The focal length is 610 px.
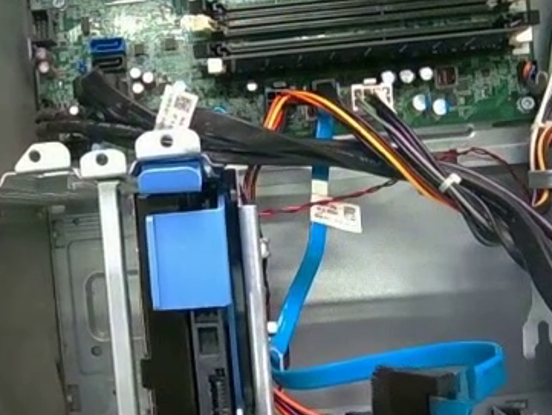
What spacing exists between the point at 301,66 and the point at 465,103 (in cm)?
8.2

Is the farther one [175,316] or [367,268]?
[367,268]

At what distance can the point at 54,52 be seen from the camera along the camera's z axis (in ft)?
0.972

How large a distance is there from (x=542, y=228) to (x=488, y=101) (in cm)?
9.5

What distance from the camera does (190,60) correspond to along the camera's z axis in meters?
0.301

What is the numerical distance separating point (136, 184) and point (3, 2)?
145 mm

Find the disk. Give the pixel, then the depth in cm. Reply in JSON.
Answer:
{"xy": [188, 316], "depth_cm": 16.6}

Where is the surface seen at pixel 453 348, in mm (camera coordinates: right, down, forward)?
(56, 45, 200)

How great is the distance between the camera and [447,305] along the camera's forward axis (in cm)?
32.7

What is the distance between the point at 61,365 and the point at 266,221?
0.131 m

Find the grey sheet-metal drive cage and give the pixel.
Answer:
[112,316]

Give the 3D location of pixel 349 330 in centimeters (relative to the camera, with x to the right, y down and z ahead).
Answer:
(3.8, 6.5, 32.4)

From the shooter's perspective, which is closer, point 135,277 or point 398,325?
point 135,277

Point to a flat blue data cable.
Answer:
(386, 372)

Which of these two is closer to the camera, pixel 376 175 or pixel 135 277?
pixel 135 277

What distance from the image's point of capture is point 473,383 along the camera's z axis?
176 mm

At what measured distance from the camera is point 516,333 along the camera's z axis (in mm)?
329

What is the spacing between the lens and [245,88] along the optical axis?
0.301m

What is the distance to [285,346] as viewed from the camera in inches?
9.64

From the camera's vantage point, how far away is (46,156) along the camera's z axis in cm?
15.8
